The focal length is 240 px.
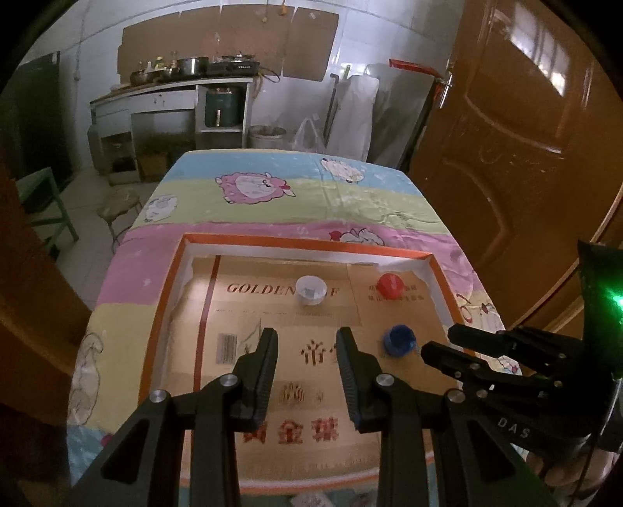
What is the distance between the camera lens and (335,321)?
0.23m

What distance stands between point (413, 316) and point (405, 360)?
2.15 inches

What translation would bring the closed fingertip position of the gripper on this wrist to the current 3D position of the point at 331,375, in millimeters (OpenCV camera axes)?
(20, 53, 60)

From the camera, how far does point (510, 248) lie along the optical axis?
0.47m

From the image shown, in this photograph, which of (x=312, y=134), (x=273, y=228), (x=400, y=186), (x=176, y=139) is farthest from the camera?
(x=176, y=139)

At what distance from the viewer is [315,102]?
1.57 metres

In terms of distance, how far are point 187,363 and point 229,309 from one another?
0.214 feet

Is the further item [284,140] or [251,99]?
[284,140]

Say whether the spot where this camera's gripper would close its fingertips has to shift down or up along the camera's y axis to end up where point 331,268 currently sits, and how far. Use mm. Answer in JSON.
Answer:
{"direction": "up", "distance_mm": 40}

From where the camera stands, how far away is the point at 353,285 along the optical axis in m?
0.26

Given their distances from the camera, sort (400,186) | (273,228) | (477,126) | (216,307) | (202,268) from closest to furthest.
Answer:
(216,307) < (202,268) < (273,228) < (400,186) < (477,126)

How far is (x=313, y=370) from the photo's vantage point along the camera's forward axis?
0.19 metres

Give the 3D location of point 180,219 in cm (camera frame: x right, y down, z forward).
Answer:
(-17.6, -7.3, 28.8)

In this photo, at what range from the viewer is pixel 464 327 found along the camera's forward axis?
0.17m

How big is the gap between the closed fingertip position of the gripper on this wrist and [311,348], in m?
0.08

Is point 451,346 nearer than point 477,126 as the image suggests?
Yes

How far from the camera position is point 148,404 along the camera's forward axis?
0.06m

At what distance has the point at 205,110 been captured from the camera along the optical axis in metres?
1.21

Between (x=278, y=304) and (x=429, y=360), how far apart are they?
14.4 cm

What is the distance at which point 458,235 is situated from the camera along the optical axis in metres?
0.69

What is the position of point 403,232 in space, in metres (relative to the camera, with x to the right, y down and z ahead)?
(0.152, -0.064, 0.358)

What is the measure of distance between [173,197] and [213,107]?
1369 mm

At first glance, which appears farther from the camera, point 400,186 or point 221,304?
point 400,186

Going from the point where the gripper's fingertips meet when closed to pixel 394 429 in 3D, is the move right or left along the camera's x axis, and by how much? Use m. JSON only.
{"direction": "right", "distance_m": 0.025}

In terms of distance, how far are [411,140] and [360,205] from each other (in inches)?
36.49

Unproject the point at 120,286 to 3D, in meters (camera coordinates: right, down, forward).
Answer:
(-0.208, 0.015, 0.203)

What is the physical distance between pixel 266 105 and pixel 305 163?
155.0 centimetres
